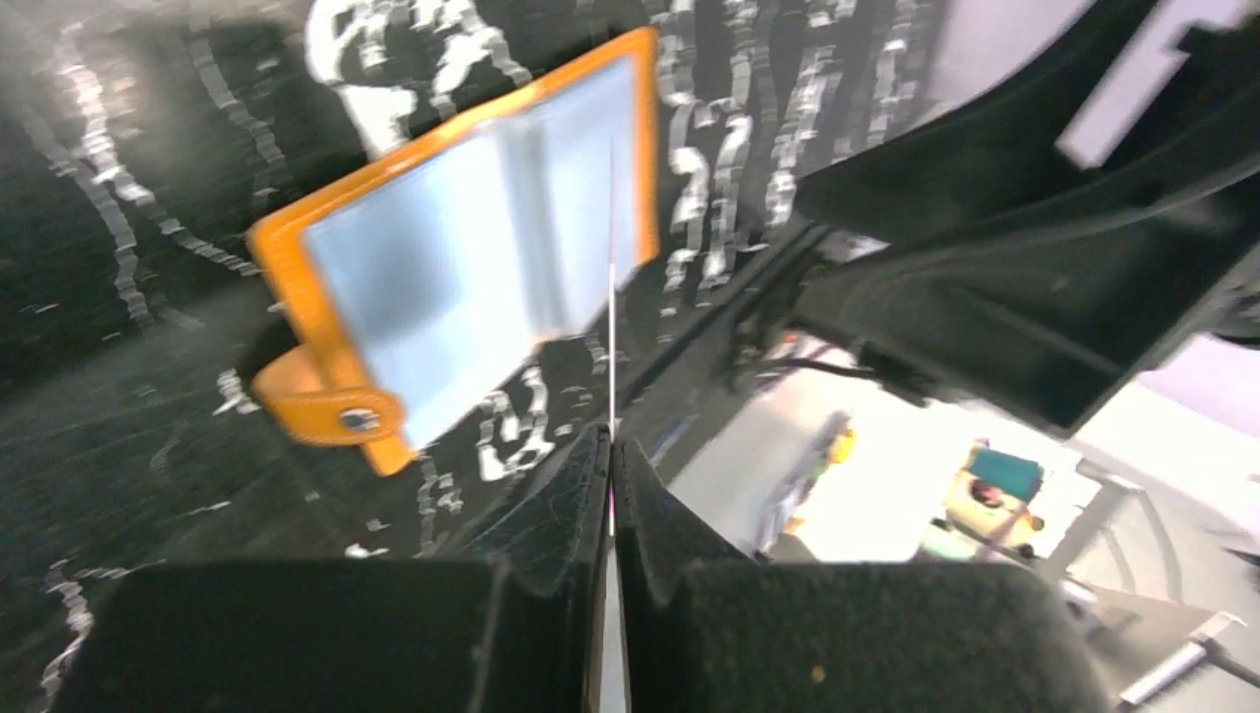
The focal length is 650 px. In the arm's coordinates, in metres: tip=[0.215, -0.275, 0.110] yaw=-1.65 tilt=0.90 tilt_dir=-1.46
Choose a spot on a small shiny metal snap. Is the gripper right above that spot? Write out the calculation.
Small shiny metal snap: at (360, 419)
Where the gripper would land: (385, 301)
Gap right in the image ≈ -0.028 m
Gap up in the image ≈ -0.014 m
Image right, in the arm's axes = (cos(yaw), sin(yaw)) = (cos(-1.65), sin(-1.65)) = (-0.079, -0.997)
Image up, in the arm's axes = (-sin(yaw), cos(yaw)) = (0.997, -0.079)
Move = gap right × image right + gap up × image up = -0.028 × (-0.079, -0.997) + (-0.014) × (0.997, -0.079) = (-0.012, 0.029) m
Goal = tip + move = (0.215, -0.275) + (-0.012, 0.029) = (0.203, -0.246) m
Length of the move = √((-0.012)² + 0.029²) = 0.031 m
Lined up (within 0.02 m)? 0.031 ≥ 0.02, so no
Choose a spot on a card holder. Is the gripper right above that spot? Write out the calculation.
Card holder: at (434, 260)
Where the gripper would land: (385, 301)
Gap right in the image ≈ 0.019 m
Gap up in the image ≈ 0.005 m
Image right, in the arm's axes = (cos(yaw), sin(yaw)) = (cos(-1.65), sin(-1.65)) = (-0.079, -0.997)
Image up, in the arm's axes = (-sin(yaw), cos(yaw)) = (0.997, -0.079)
Move = gap right × image right + gap up × image up = 0.019 × (-0.079, -0.997) + 0.005 × (0.997, -0.079) = (0.003, -0.019) m
Goal = tip + move = (0.215, -0.275) + (0.003, -0.019) = (0.218, -0.294) m
Length of the move = √(0.003² + (-0.019)²) = 0.019 m
Lined up (within 0.02 m)? 0.019 < 0.02, so yes
